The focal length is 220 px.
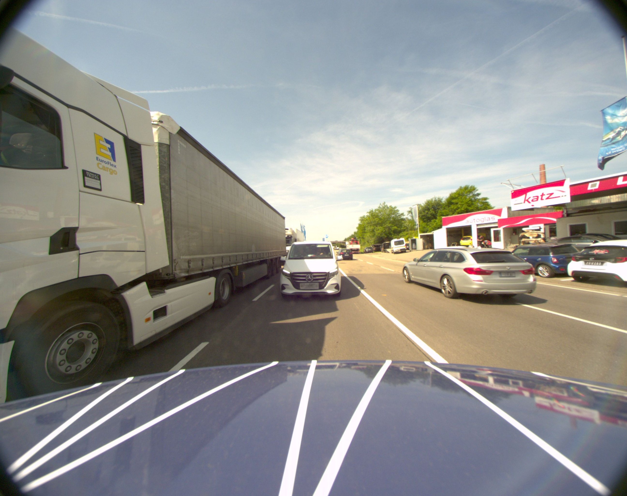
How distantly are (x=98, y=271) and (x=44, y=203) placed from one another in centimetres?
86

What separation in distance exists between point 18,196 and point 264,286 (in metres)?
8.26

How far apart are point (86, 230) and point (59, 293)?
72 cm

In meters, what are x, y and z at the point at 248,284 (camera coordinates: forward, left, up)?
(8.23, 2.46, -1.25)

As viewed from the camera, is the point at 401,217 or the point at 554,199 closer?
the point at 554,199

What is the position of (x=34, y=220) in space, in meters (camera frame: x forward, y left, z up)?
(2.05, 2.60, 0.28)

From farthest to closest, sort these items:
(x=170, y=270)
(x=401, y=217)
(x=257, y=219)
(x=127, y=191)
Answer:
1. (x=401, y=217)
2. (x=257, y=219)
3. (x=170, y=270)
4. (x=127, y=191)

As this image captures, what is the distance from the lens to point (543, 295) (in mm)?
4245

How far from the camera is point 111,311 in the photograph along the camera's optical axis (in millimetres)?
2765

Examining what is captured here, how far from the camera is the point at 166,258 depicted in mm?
3825

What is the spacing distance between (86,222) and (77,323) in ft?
3.67

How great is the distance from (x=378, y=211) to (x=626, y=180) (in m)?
46.6

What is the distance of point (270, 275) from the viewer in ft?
39.3

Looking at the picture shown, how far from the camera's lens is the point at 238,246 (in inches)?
284

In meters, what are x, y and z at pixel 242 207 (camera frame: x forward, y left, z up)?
(7.67, 2.52, 1.49)

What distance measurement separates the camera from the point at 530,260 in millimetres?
4542

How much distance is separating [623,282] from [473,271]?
623 centimetres

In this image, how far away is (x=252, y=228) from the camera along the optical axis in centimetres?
866

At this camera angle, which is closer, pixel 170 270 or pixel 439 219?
pixel 170 270

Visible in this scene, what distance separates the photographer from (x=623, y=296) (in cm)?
651

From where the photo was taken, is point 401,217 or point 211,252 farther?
point 401,217

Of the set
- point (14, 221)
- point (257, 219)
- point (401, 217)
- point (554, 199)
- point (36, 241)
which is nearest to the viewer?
point (14, 221)

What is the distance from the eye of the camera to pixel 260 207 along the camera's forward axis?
10.1 metres
